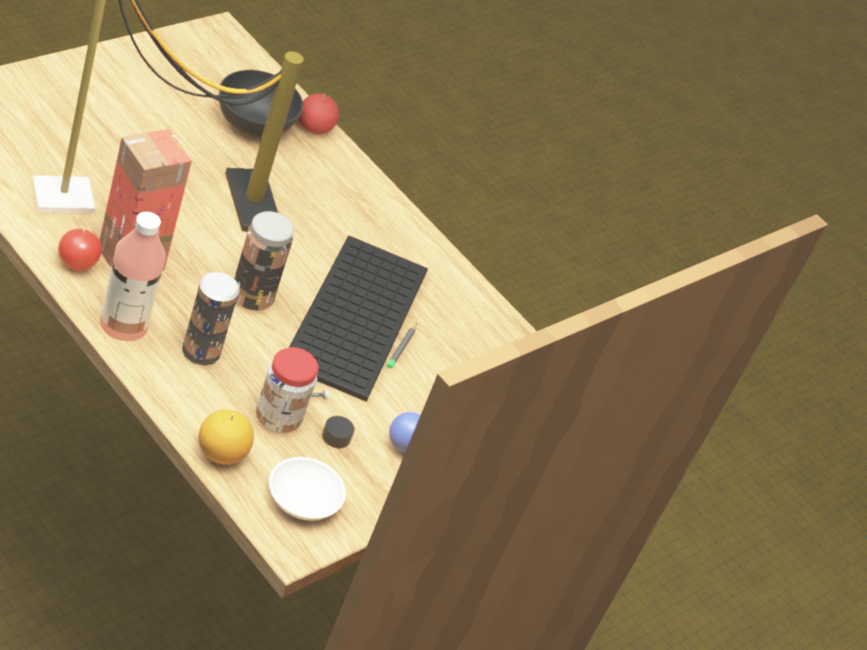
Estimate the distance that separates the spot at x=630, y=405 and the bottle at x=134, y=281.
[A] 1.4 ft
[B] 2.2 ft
[B]
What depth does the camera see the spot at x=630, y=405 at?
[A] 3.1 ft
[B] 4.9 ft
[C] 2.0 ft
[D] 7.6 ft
[D]
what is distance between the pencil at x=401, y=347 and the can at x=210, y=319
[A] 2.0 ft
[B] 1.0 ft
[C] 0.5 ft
[B]
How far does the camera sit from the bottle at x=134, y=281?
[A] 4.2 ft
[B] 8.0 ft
[B]
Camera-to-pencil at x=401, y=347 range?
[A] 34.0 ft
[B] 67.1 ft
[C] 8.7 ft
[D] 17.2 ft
[C]
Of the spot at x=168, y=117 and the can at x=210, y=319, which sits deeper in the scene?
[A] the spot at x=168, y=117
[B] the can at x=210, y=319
[A]
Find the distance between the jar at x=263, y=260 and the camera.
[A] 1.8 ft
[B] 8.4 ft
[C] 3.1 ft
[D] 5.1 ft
[B]
